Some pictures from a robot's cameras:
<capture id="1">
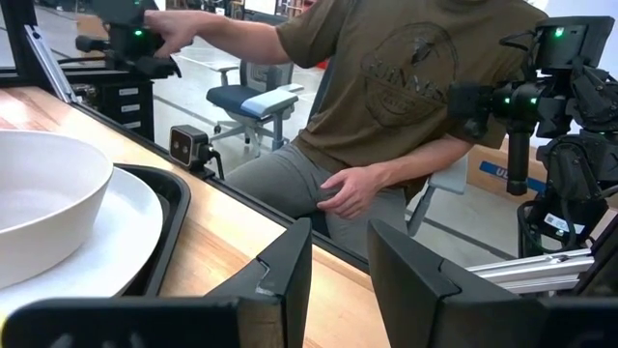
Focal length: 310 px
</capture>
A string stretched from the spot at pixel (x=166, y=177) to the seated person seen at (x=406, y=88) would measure 430 mm.
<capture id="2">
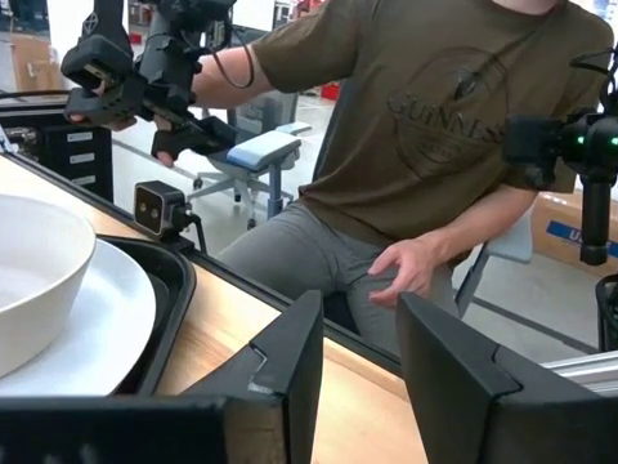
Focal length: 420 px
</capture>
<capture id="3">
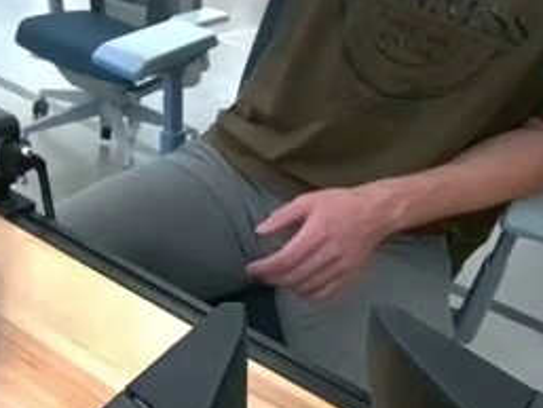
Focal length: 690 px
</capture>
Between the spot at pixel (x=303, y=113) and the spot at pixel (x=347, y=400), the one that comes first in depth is the spot at pixel (x=347, y=400).
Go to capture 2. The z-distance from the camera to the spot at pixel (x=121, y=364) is 250 mm.
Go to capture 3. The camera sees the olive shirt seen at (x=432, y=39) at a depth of 594 mm.
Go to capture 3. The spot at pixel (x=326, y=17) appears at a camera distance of 631 mm.
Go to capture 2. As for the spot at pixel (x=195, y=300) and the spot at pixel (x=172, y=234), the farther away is the spot at pixel (x=172, y=234).
